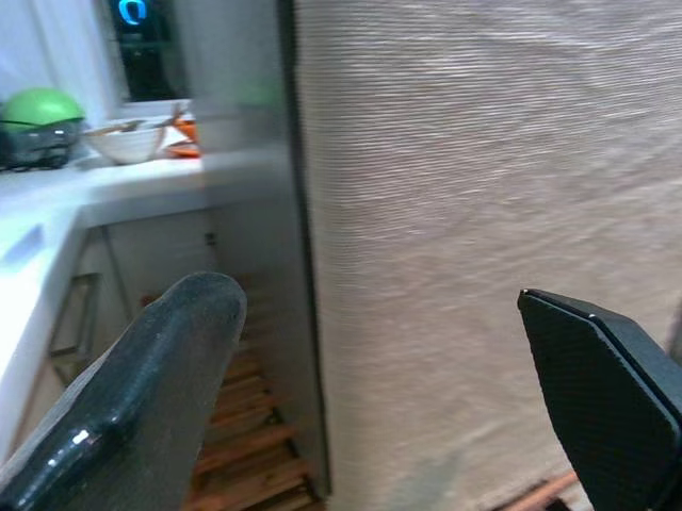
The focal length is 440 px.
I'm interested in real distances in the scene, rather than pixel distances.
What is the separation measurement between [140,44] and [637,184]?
1018 millimetres

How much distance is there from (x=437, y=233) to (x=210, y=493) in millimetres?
301

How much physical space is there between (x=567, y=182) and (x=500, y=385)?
133mm

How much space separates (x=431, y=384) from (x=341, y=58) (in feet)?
0.59

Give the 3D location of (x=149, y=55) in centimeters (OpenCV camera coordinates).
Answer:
(-43.4, -44.4, 96.1)

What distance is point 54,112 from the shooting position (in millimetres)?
801

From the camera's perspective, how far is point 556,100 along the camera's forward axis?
0.692ft

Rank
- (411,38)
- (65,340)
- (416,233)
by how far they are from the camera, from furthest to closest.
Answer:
(65,340)
(416,233)
(411,38)

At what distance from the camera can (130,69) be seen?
37.55 inches

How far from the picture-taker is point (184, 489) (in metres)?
0.07

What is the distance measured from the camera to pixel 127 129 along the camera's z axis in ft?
2.67

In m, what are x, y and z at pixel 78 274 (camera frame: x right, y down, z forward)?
(-0.318, 0.024, 0.514)

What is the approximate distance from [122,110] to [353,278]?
0.97 m

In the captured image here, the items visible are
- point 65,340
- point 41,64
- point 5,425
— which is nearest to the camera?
point 5,425

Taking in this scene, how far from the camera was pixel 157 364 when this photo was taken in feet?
0.20

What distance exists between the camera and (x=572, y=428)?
81 millimetres

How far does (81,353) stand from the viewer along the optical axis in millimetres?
430

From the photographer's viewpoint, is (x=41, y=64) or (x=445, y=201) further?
(x=41, y=64)

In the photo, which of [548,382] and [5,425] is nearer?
[548,382]

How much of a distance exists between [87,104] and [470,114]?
98.6cm

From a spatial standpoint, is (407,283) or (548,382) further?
(407,283)

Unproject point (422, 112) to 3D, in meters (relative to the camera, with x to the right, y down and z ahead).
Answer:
(0.033, -0.060, 0.182)

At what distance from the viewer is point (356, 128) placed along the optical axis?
6.97 inches
